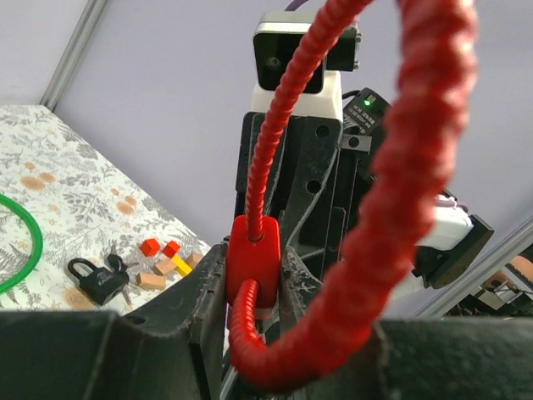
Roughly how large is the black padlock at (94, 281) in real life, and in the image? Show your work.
Real span ≈ 9.0 cm
Edges: (67, 265), (116, 294)
Apparent span = √((116 − 67)² + (294 − 265)²) = 57 px
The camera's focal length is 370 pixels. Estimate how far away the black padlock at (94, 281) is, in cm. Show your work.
Distance = focal length × real span / apparent span = 370 × 9.0 / 57 = 58.4 cm
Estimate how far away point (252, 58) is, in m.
0.784
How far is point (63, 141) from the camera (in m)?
0.835
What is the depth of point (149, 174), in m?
0.913
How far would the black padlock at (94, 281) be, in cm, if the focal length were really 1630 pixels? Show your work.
Distance = focal length × real span / apparent span = 1630 × 9.0 / 57 = 257.4 cm
